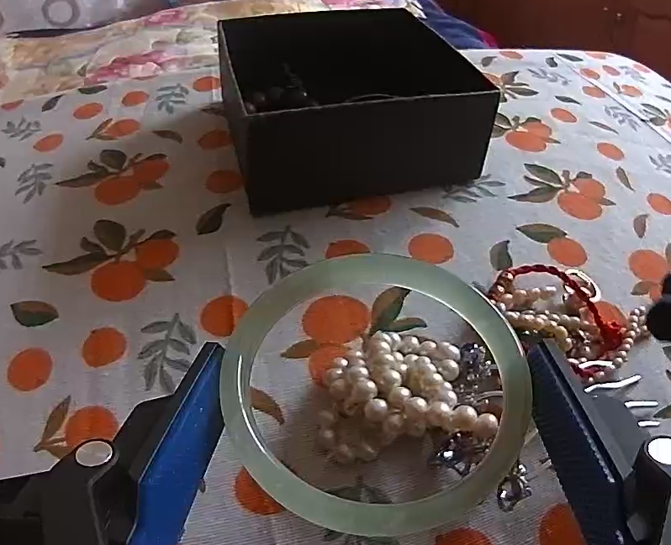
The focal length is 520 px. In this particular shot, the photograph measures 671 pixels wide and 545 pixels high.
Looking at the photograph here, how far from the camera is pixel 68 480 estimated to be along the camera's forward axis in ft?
0.228

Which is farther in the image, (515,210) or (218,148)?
(218,148)

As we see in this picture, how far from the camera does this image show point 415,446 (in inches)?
6.74

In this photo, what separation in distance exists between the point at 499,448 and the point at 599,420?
28 mm

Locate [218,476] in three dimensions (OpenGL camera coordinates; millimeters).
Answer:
(-40, -69, -162)

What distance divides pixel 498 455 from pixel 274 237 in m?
0.162

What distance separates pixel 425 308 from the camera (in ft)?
0.705

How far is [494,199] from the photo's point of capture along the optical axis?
0.267 metres

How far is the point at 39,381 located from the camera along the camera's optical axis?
0.590 feet

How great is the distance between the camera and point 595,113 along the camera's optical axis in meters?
0.343

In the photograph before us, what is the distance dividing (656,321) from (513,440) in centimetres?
9.8

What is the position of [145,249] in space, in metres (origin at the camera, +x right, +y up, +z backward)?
(-0.089, 0.009, -0.232)

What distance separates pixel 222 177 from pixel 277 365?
0.122 metres

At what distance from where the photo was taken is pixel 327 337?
0.204 meters

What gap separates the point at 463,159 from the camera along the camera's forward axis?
260 mm

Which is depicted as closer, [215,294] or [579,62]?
[215,294]

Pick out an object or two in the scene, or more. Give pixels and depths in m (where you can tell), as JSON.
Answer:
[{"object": "black box", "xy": [357, 142], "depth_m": 0.233}, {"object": "jade-green bangle", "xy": [374, 394]}]
